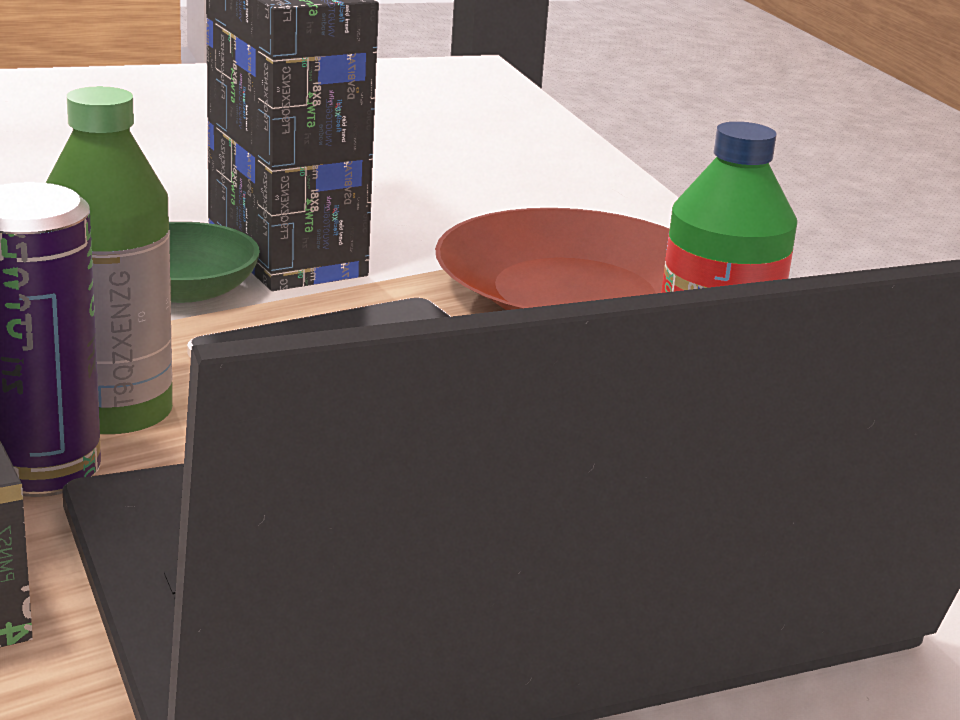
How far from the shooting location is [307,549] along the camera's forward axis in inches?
18.60

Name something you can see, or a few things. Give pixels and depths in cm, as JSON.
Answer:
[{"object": "laptop", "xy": [543, 506], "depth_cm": 50.0}, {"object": "box", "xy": [293, 133], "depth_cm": 90.3}]

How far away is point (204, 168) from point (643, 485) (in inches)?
27.01

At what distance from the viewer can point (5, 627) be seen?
612 millimetres

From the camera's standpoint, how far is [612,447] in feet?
1.618

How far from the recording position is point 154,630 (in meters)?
0.612

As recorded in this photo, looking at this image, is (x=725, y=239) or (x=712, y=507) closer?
(x=712, y=507)

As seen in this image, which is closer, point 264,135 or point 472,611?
point 472,611

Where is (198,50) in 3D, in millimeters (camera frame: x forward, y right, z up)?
(2680, -477, 524)

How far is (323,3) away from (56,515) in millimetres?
338

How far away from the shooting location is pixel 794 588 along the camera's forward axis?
23.15 inches

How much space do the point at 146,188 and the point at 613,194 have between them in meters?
0.472

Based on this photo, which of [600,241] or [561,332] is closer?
[561,332]

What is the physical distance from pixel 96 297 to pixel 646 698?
0.320 m

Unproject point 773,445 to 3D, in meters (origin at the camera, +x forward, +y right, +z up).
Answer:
(0.524, 0.097, -0.028)

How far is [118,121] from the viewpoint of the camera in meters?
0.722

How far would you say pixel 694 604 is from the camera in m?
0.570

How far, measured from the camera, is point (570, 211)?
3.378ft
